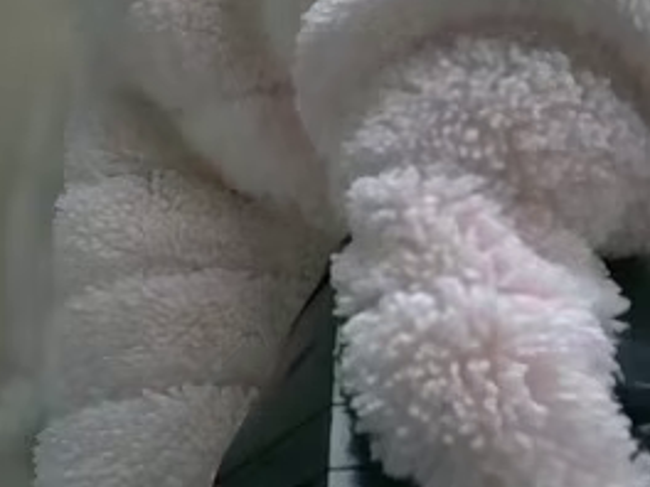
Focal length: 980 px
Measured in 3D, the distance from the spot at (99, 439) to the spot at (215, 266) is 0.02 m.
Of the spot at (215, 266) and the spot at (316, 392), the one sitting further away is the spot at (215, 266).
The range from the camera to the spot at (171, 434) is 0.10 m.
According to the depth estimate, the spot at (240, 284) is 0.10 m from the camera.
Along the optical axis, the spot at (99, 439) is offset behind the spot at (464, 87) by 0.03 m.
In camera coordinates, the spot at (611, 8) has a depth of 0.06 m.
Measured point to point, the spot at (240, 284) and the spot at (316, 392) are 0.04 m apart.
